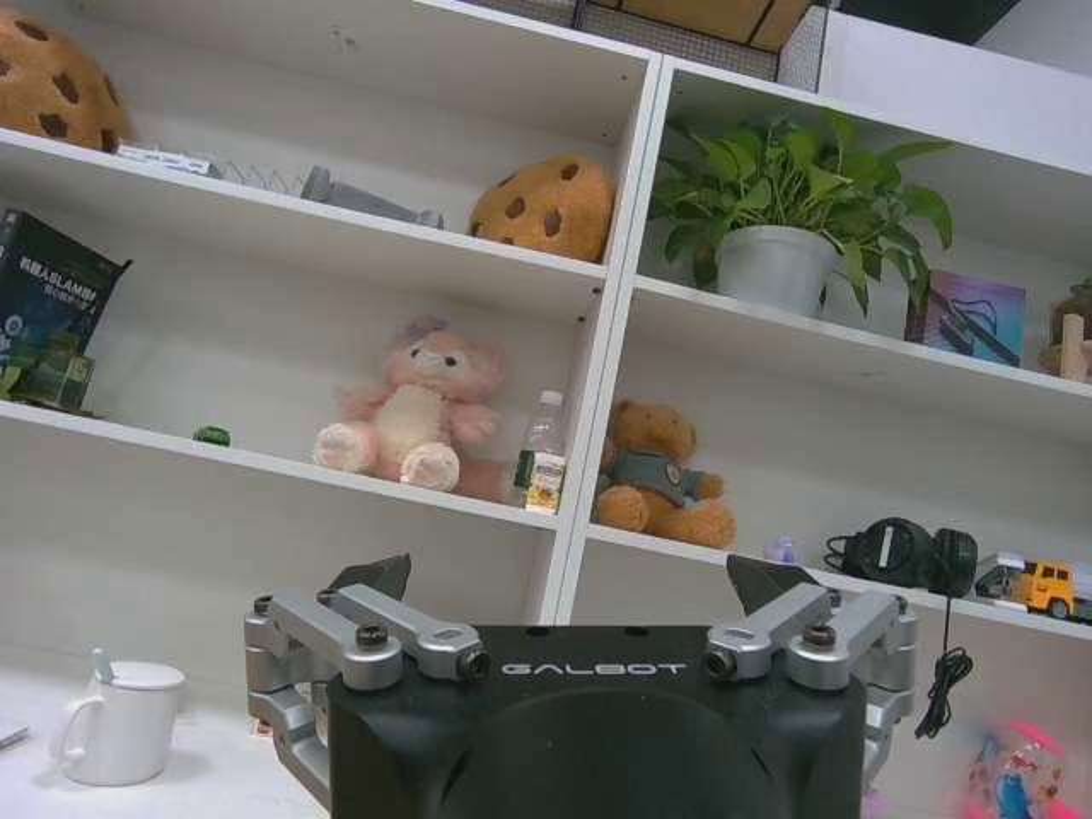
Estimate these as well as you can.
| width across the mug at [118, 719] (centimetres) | 10 |
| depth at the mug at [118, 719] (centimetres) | 65 |
